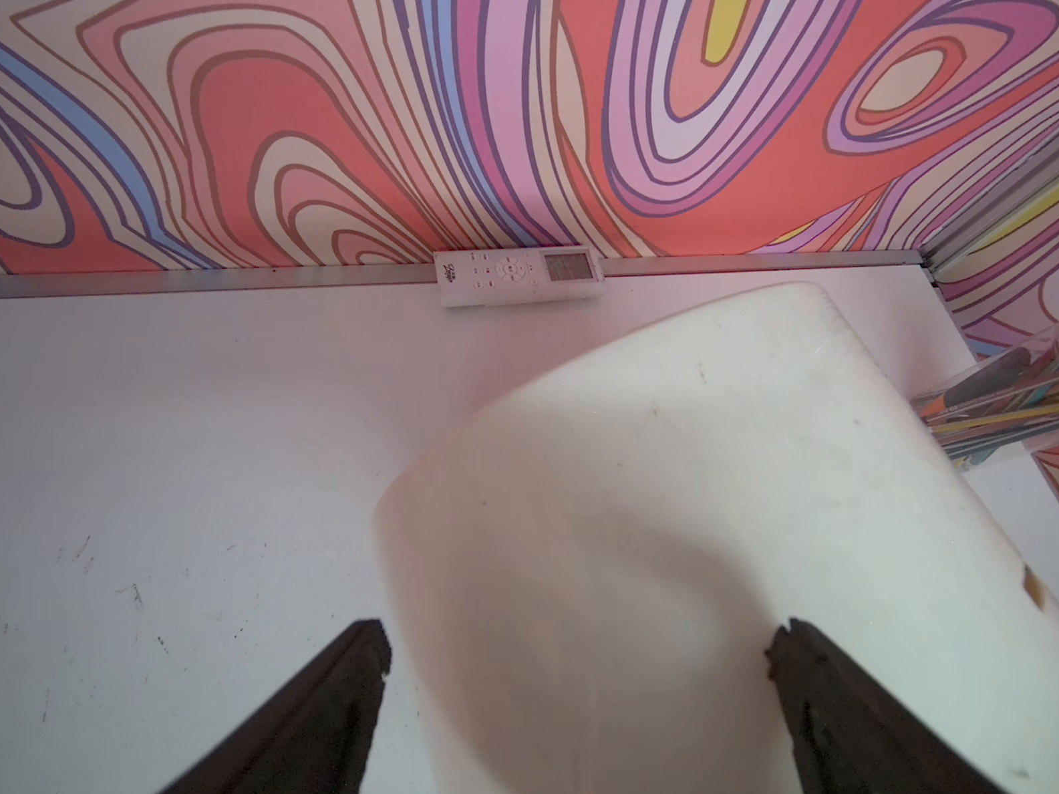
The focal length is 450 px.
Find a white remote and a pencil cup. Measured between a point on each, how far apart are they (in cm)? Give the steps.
White remote: pixel (518, 274), depth ≈ 40.7 cm
Pencil cup: pixel (1049, 391), depth ≈ 36.0 cm
Gap in the image plane ≈ 44.5 cm
Depth gap = 40.7 - 36.0 = 4.7 cm
Total distance = sqrt(gap in the image plane^2 + depth gap^2) = sqrt(44.5^2 + 4.7^2) = 44.7 cm
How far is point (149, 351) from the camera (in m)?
0.327
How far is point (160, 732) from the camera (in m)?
0.249
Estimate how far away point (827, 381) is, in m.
0.132
